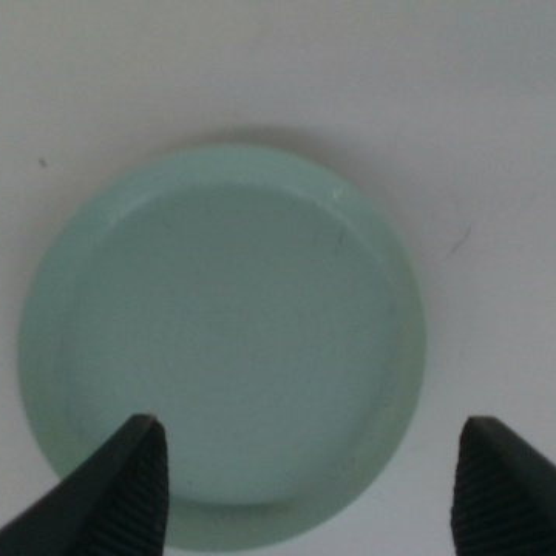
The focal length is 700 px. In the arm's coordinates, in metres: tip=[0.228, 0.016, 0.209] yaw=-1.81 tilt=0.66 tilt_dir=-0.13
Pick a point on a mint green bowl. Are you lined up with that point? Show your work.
Mint green bowl: pixel (223, 315)
Spot straight below the gripper: (324, 488)
Error right in the picture: about -0.046 m
Error up in the picture: about 0.077 m
Picture right, in the arm's axes = (cos(yaw), sin(yaw)) = (cos(-1.81), sin(-1.81)) = (-0.237, -0.972)
Picture up, in the arm's axes = (-sin(yaw), cos(yaw)) = (0.972, -0.237)
Move = error right * picture right + error up * picture up = -0.046 * (-0.237, -0.972) + 0.077 * (0.972, -0.237) = (0.086, 0.026) m
Goal = tip + move = (0.228, 0.016) + (0.086, 0.026) = (0.314, 0.042) m
Distance to move = sqrt(0.086^2 + 0.026^2) = 0.090 m
Lined up (within 0.02 m)? 0.090 >= 0.02, so no
